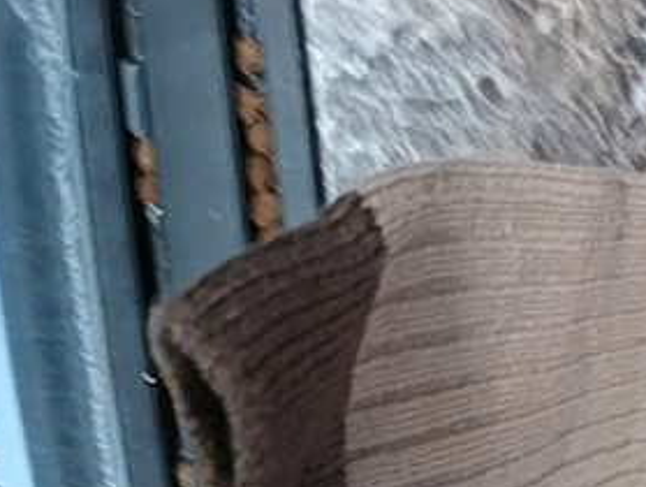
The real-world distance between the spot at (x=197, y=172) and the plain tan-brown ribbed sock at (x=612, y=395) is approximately 10 centimetres.
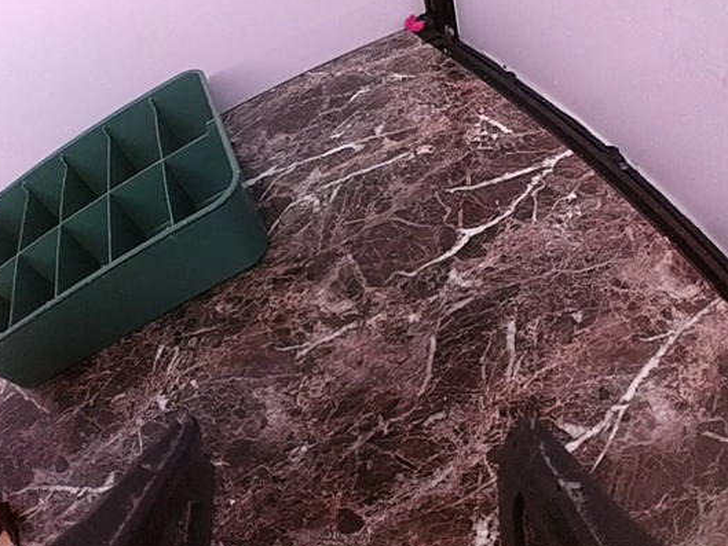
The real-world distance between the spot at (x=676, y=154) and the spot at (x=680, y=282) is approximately 13 centimetres.
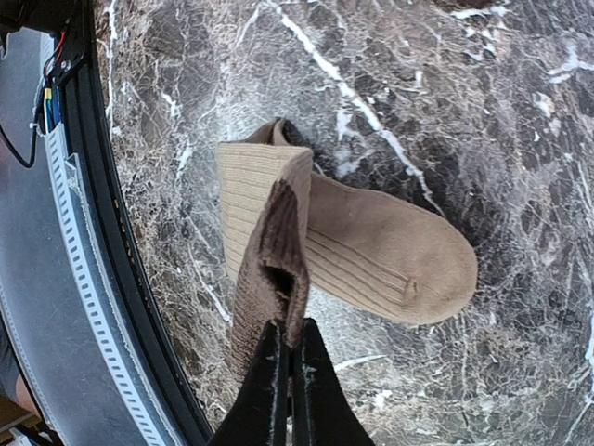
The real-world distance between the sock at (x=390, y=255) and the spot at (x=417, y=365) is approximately 8 centimetres.
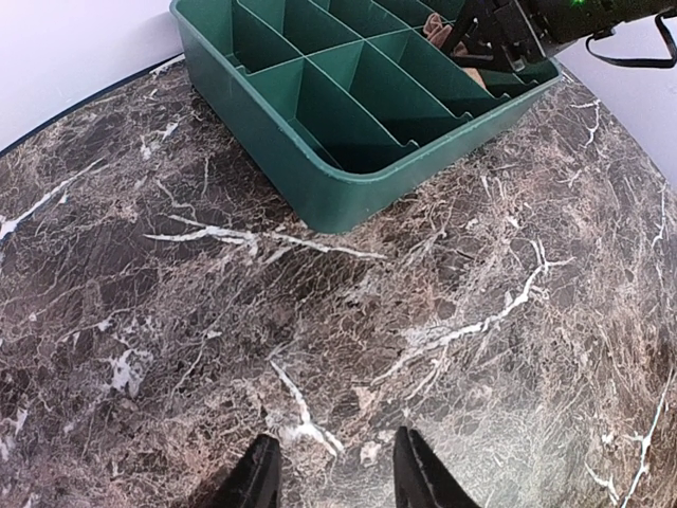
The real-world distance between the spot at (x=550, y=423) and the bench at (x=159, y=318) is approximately 29 centimetres.
